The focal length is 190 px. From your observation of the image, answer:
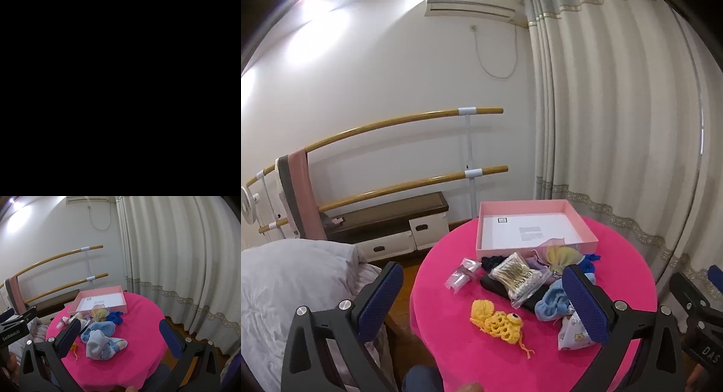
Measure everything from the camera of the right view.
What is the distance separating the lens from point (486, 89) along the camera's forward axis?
4.871 ft

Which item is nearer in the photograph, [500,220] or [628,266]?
[628,266]

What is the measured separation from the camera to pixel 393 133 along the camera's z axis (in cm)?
136.4

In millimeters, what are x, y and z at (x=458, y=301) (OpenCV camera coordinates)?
(-49, 186, 351)

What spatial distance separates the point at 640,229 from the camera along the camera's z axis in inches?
35.24

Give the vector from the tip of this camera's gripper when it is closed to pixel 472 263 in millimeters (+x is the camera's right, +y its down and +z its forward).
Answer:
(-22, 84, 286)

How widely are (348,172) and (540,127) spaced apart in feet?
5.780

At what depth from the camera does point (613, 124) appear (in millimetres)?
962

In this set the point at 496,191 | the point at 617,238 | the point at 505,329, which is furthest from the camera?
the point at 496,191

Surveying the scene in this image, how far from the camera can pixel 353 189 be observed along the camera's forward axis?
1401 mm

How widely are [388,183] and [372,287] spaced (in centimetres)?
166.6

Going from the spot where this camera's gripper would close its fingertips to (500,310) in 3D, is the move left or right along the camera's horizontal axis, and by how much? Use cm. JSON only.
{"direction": "right", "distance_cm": 3.6}

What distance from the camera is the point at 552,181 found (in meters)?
1.650

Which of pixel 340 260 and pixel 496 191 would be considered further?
pixel 496 191

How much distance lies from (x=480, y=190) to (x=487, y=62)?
1.319 metres

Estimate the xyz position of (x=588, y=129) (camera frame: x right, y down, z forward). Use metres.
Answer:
(0.809, -0.619, 1.182)

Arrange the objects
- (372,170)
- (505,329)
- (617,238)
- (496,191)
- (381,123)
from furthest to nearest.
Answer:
(496,191), (372,170), (381,123), (617,238), (505,329)

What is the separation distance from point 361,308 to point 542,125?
1743 mm

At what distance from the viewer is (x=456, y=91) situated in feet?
4.599

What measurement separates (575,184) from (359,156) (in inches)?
72.99

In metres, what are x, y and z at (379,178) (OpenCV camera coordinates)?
(-0.909, -0.287, 1.472)

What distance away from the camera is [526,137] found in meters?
1.874

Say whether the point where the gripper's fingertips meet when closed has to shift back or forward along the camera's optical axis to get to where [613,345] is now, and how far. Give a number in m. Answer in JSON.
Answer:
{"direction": "back", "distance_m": 0.087}

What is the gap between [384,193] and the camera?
1.236 metres

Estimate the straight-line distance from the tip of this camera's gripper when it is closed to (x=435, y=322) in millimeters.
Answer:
271

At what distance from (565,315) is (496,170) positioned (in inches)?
51.83

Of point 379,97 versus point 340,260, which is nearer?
point 340,260
